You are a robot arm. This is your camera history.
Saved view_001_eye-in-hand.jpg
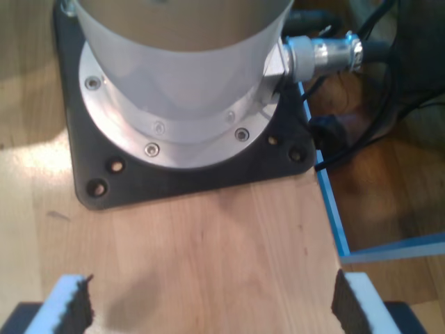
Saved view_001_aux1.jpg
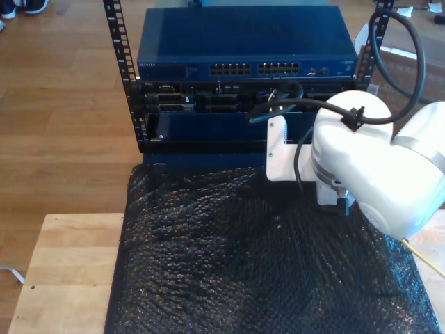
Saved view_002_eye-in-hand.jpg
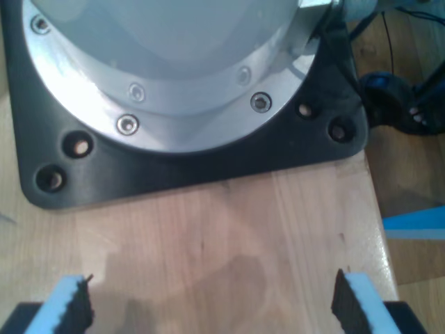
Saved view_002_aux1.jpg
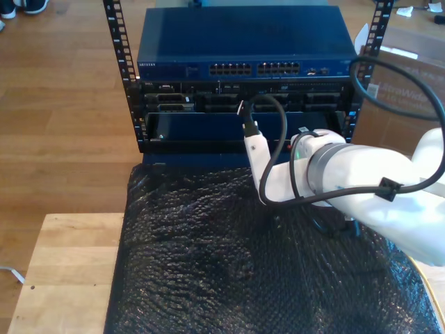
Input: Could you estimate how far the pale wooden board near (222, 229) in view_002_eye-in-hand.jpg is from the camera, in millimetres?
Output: Roughly 182mm from the viewpoint.
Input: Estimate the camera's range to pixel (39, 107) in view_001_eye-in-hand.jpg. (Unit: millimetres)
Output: Approximately 263mm.
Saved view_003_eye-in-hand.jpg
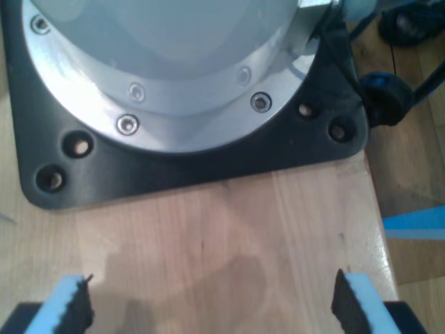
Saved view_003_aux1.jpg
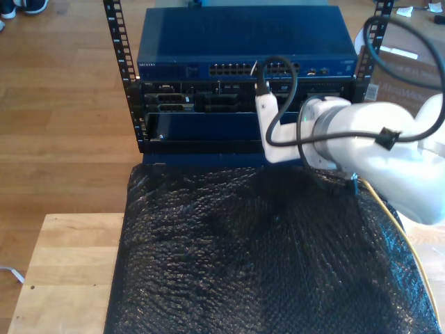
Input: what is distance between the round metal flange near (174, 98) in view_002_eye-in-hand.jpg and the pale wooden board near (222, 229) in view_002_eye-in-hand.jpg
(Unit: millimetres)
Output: Close to 61mm.
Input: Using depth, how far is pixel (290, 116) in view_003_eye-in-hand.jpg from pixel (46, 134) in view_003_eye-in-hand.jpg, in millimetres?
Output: My estimate is 104mm.
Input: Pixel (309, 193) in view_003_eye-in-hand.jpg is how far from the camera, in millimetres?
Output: It's roughly 186mm from the lens.
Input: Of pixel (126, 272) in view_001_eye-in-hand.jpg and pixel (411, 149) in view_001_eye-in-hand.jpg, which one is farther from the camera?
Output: My answer is pixel (411, 149) in view_001_eye-in-hand.jpg.
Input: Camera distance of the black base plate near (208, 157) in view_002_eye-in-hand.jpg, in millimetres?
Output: It's roughly 182mm from the lens.
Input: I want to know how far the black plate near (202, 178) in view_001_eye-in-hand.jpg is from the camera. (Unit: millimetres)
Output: Roughly 260mm from the viewpoint.
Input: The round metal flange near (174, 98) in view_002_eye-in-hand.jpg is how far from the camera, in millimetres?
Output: That's 154mm.
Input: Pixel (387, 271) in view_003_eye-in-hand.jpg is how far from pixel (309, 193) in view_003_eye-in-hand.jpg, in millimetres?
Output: The distance is about 47mm.
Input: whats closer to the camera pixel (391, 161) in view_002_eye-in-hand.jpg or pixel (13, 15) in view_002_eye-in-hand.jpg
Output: I'd say pixel (13, 15) in view_002_eye-in-hand.jpg.
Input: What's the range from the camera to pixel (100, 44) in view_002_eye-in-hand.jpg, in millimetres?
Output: Pixel (100, 44) in view_002_eye-in-hand.jpg sits about 122mm away.
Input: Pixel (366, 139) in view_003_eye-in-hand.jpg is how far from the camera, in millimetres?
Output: Roughly 187mm from the viewpoint.
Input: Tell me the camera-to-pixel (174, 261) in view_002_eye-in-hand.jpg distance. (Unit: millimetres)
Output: I'd estimate 179mm.
